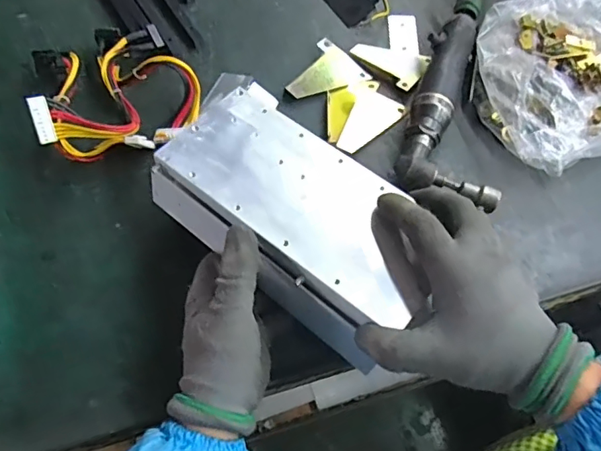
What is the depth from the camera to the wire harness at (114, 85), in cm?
49.2
